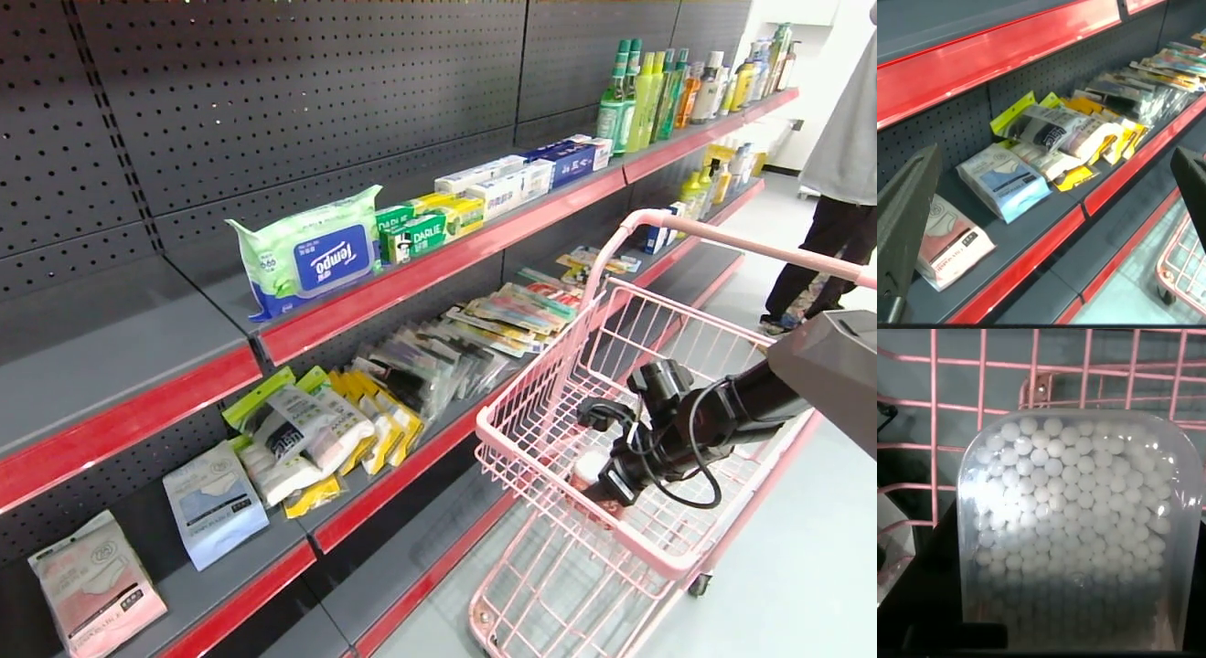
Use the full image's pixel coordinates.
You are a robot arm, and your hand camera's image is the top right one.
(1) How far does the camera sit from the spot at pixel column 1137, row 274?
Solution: 105.4 cm
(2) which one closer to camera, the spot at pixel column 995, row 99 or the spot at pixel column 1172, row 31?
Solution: the spot at pixel column 995, row 99
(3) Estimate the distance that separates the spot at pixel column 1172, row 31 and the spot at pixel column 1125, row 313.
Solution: 107.8 cm
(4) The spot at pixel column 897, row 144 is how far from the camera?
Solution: 62.3 cm
